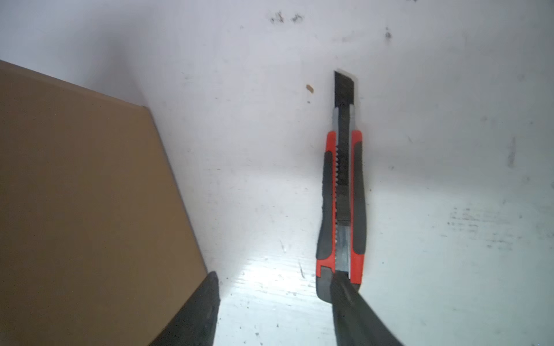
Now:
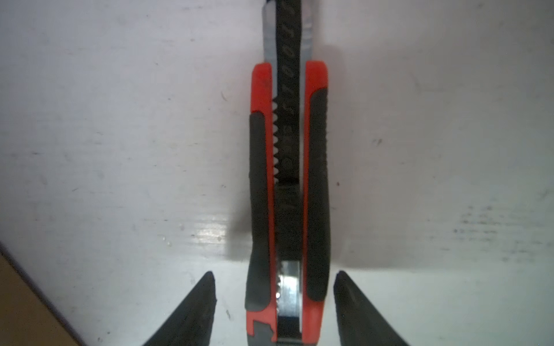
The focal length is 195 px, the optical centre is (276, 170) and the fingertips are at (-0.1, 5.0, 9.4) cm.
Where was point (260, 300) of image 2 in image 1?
[326, 251]
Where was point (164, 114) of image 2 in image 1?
[281, 152]
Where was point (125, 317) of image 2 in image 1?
[239, 268]
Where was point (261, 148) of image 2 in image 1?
[331, 167]
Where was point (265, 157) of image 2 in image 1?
[331, 171]
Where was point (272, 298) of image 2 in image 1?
[332, 251]
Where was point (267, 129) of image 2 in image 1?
[333, 158]
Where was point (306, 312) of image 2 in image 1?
[353, 261]
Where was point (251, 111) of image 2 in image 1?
[325, 151]
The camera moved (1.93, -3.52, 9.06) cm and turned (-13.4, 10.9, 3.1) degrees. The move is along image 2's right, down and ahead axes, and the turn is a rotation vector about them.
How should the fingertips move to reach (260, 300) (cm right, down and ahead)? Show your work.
In image 1: (326, 251)
Lens distortion: small
Corrected for the turn = (326, 251) rotated by (13.4, -10.9, -3.1) degrees = (289, 198)
Disparity in y = 198 - 300 = -102 px
Pixels from centre = 198 - 170 = 28 px
Depth = (focal length * move down - pixels from centre * move ahead) / disparity = (195 * (-3.52) - 28 * 9.06) / (-102) = (-686.4 - 253.68) / (-102) = -940.08 / (-102) = 9.2 cm
Right of the camera ~ -0.7 cm
Down from the camera ~ 5.8 cm
Offset = (right, down, depth) - fingertips = (-0.7, 5.8, 9.2) - (-0.1, 5.0, 9.4) = (-0.6, 0.8, -0.2) cm
Would the fingertips close on that exact spot? yes
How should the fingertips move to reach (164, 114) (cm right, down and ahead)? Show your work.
In image 1: (281, 152)
Lens distortion: small
Corrected for the turn = (281, 152) rotated by (13.4, -10.9, -3.1) degrees = (240, 104)
Disparity in x = 240 - 164 = 76 px
Pixels from centre = 240 - 276 = -36 px
Depth = (focal length * move right - pixels from centre * move ahead) / disparity = (195 * 1.93 - (-36) * 9.06) / 76 = (376.35 - (-326.16)) / 76 = 702.51 / 76 = 9.2 cm
Right of the camera ~ -5.3 cm
Down from the camera ~ -2.5 cm
Offset = (right, down, depth) - fingertips = (-5.3, -2.5, 9.2) - (-0.1, 5.0, 9.4) = (-5.2, -7.5, -0.2) cm
Would the fingertips close on that exact spot? no
